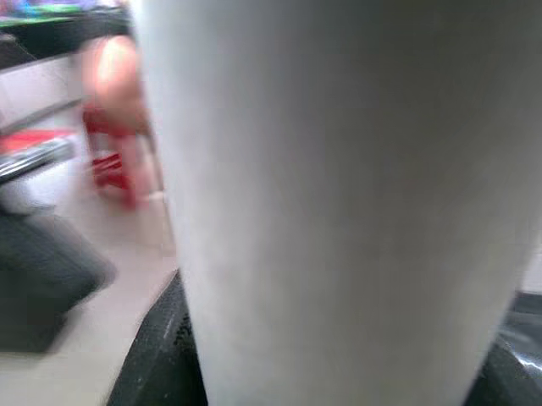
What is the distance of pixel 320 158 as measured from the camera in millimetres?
41

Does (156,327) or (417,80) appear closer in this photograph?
(417,80)

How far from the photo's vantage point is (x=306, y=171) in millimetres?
42

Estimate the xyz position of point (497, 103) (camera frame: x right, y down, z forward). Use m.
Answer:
(0.027, -0.012, 0.039)

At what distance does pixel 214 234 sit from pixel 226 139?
0.015m

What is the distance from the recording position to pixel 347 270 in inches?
1.87

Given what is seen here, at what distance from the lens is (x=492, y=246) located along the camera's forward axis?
48mm

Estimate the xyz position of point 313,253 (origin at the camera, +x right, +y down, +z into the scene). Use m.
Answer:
(0.006, 0.007, 0.047)

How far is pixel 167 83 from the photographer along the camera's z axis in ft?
0.146

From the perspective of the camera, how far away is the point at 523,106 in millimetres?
40

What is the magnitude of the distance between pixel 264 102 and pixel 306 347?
39mm

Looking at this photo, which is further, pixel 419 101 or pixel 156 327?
pixel 156 327

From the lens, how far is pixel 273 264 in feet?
0.161

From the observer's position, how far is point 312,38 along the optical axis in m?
0.036

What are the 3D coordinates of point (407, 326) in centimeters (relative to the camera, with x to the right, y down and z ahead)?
(2.2, 1.9, 5.3)

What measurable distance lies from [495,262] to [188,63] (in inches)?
2.03

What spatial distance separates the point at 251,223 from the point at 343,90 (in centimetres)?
2.1

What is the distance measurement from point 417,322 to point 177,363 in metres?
0.040

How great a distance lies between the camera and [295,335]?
55 millimetres
